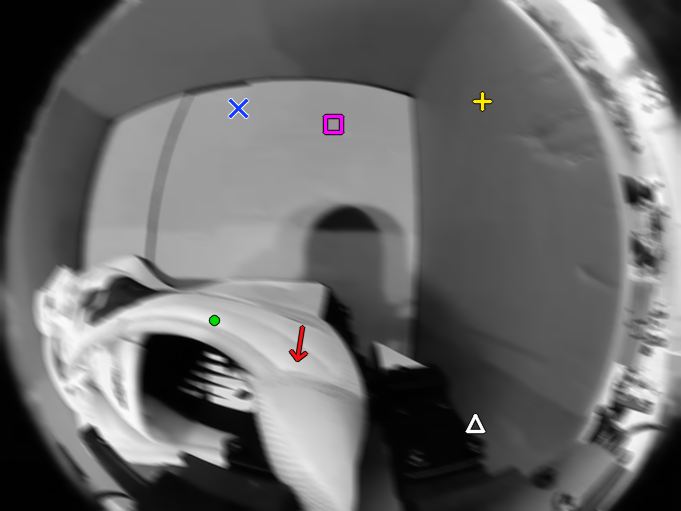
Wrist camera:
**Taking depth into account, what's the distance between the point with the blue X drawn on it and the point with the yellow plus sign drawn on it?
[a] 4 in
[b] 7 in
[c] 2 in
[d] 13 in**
b

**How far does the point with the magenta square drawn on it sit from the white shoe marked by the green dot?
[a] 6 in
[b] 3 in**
a

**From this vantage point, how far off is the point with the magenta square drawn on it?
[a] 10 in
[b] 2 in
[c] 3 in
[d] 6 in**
d

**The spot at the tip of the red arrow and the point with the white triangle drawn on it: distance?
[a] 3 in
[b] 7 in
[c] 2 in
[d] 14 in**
a

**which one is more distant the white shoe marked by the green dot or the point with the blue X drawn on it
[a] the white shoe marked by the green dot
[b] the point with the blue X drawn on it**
b

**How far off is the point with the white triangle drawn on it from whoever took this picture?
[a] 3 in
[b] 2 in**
a

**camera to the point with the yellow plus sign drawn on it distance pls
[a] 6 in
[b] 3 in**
b

